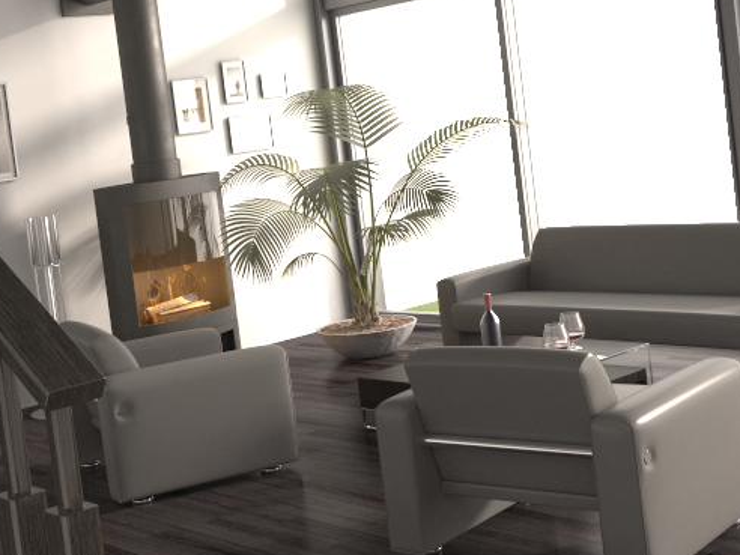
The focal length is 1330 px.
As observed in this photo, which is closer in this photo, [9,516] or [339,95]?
[9,516]

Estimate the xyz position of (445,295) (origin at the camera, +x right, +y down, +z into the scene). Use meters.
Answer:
(0.41, 0.09, 7.29)

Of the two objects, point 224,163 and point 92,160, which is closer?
point 92,160

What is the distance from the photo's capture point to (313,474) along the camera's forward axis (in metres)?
5.71

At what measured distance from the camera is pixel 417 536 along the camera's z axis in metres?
4.47

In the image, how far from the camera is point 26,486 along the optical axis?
59.0 inches

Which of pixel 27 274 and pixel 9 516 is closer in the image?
pixel 9 516

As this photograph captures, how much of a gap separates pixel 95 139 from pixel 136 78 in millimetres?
677

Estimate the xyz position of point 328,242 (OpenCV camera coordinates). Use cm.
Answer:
(-29, -25, 942)

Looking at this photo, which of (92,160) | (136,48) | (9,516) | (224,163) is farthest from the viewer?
(224,163)

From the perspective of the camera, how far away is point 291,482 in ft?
18.5

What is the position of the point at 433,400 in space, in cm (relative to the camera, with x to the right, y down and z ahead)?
(20, 40, 438)

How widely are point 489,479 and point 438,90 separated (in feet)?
20.0

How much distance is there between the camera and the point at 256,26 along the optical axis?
8.95 m

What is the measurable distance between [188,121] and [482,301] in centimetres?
254

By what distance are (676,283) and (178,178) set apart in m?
2.85

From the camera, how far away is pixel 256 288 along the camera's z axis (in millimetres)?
8990

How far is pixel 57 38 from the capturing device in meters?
7.91

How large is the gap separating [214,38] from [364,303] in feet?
6.79

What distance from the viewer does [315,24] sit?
30.5ft

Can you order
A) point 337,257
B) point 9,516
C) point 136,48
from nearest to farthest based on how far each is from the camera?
1. point 9,516
2. point 136,48
3. point 337,257

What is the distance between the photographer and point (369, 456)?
5902 mm

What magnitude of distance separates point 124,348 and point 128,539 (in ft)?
2.83
